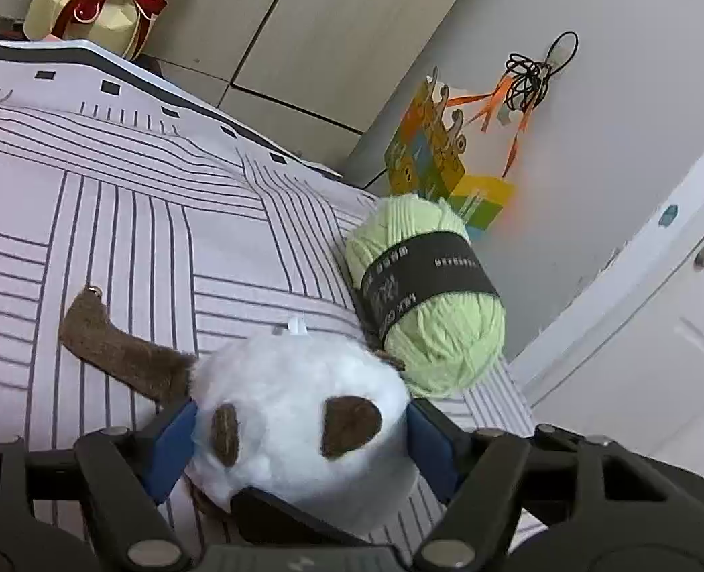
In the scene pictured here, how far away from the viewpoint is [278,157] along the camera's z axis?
43.7cm

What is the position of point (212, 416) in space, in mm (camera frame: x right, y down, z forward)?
(-41, 39, 142)

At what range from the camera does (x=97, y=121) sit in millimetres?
281

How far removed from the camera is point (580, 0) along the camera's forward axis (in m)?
0.711

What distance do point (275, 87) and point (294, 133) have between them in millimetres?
126

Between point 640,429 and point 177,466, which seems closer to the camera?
point 177,466

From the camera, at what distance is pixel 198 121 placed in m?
0.378

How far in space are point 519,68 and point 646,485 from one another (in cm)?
80.0

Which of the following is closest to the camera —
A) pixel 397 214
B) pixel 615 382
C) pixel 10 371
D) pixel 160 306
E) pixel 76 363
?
pixel 10 371

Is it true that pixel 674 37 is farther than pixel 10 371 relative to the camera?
Yes

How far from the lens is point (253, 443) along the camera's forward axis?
0.449 feet

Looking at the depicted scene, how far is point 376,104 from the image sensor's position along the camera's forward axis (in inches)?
42.24

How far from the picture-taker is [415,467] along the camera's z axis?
0.520ft

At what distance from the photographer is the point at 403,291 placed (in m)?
0.267

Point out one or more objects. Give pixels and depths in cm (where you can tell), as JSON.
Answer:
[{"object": "colourful paper bag", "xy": [446, 165], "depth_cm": 70.7}, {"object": "table", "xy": [90, 227], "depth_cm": 21.6}, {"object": "black band", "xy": [426, 294]}]

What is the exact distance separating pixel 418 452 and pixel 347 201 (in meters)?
0.312

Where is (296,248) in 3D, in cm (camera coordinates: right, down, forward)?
(-3.4, -2.3, 30.5)

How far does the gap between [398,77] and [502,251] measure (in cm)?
50.8
